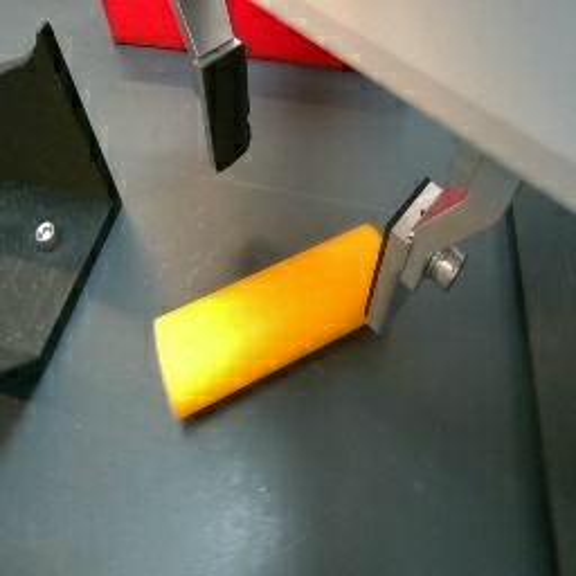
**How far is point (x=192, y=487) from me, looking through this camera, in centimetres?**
13.4 cm or so.

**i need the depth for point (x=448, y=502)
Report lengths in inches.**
Around 5.1 in.

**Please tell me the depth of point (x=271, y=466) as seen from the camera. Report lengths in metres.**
Depth: 0.136 m.

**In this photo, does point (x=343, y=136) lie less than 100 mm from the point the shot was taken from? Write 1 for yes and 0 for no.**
0

